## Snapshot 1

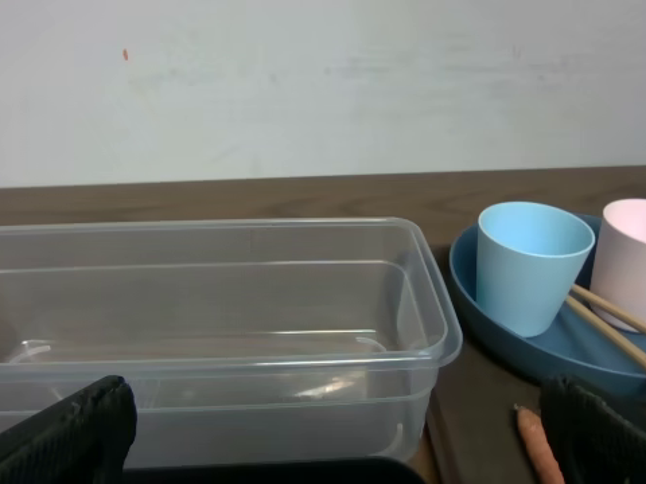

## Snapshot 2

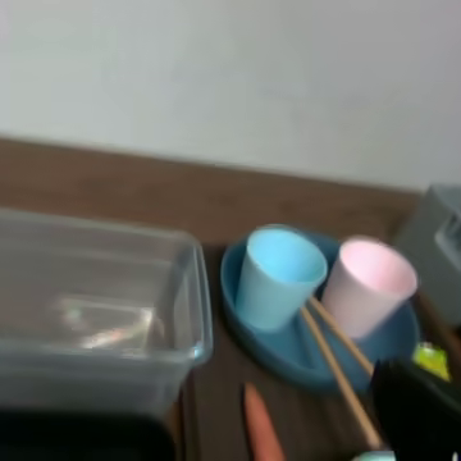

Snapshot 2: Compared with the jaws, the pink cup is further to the right in the image.
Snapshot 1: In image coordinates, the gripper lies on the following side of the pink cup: left.
